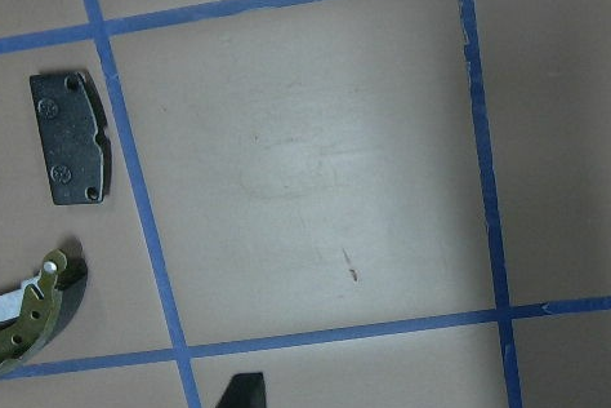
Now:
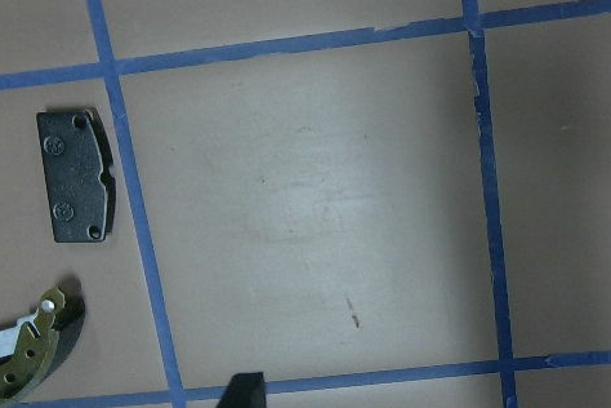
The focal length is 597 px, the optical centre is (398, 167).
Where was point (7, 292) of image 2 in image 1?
[10, 256]
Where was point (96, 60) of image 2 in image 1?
[85, 21]
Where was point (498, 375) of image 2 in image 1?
[495, 323]
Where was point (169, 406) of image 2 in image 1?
[174, 363]
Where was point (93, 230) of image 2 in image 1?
[91, 191]
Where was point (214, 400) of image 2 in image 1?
[218, 357]
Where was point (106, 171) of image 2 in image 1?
[101, 132]
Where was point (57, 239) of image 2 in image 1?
[56, 201]
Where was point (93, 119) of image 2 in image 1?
[85, 81]
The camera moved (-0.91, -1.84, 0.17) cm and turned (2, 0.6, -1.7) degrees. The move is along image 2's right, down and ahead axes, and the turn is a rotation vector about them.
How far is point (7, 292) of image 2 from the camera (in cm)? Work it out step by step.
Same point in image 1: (10, 256)
Lens distortion: small
Corrected for the turn = (10, 256) rotated by (-2, -0.6, 1.7) degrees = (-4, 266)
Shift in y = 266 - 292 = -26 px
Pixels from centre = 266 - 167 = 99 px
Depth = (focal length · move down - pixels from centre · move ahead) / shift = (597 · (-1.84) - 99 · 0.17) / (-26) = (-1098.48 - 16.83) / (-26) = -1115.31 / (-26) = 42.9 cm
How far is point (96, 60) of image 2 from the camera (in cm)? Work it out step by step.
Same point in image 1: (85, 21)
Lens distortion: small
Corrected for the turn = (85, 21) rotated by (-2, -0.6, 1.7) degrees = (84, 33)
Shift in y = 33 - 60 = -27 px
Pixels from centre = 33 - 167 = -134 px
Depth = (focal length · move down - pixels from centre · move ahead) / shift = (597 · (-1.84) - (-134) · 0.17) / (-27) = (-1098.48 - (-22.78)) / (-27) = -1075.7 / (-27) = 39.8 cm
